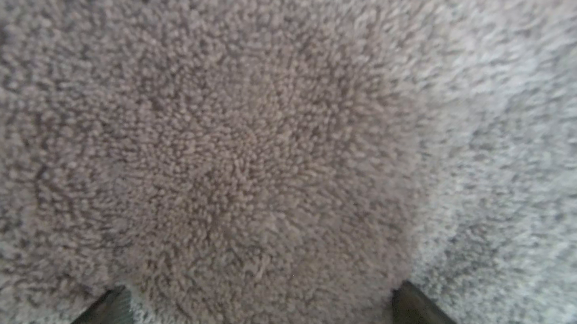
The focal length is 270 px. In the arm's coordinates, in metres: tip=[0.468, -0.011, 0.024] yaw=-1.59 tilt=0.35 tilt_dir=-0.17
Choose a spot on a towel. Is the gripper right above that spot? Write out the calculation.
Towel: at (263, 122)
Spot straight below the gripper: (259, 287)
Gap right in the picture ≈ 0.001 m
Gap up in the picture ≈ 0.059 m
Picture right, in the arm's axes = (cos(yaw), sin(yaw)) = (cos(-1.59), sin(-1.59)) = (-0.019, -1.000)
Picture up, in the arm's axes = (-sin(yaw), cos(yaw)) = (1.000, -0.019)
Move = gap right × picture right + gap up × picture up = 0.001 × (-0.019, -1.000) + 0.059 × (1.000, -0.019) = (0.059, -0.002) m
New position = tip + move = (0.468, -0.011) + (0.059, -0.002) = (0.527, -0.013) m
Length of the move = √(0.059² + (-0.002)²) = 0.059 m
Lined up (within 0.02 m)? 0.059 ≥ 0.02, so no
